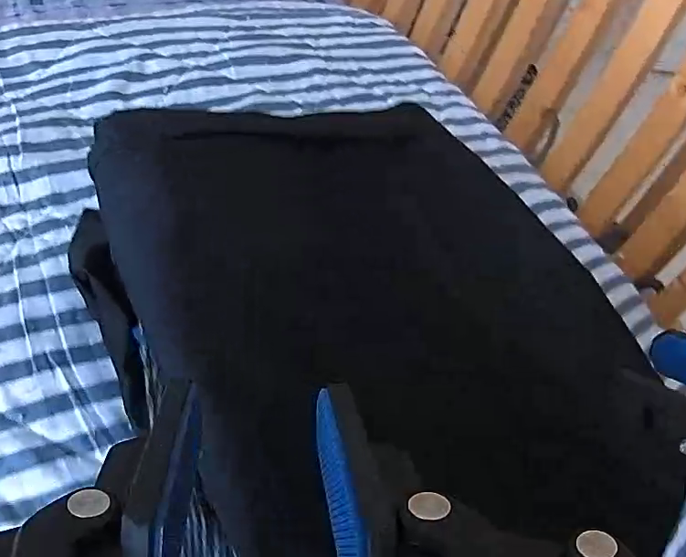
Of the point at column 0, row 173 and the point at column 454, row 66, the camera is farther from the point at column 454, row 66.
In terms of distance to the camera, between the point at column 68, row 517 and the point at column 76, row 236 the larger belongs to the point at column 76, row 236.
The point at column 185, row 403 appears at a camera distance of 10.4 cm.
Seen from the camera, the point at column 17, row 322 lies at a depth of 25.1 cm.
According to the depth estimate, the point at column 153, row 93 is 39.5 cm from the camera.
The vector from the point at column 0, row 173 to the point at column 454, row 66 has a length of 44.1 cm.
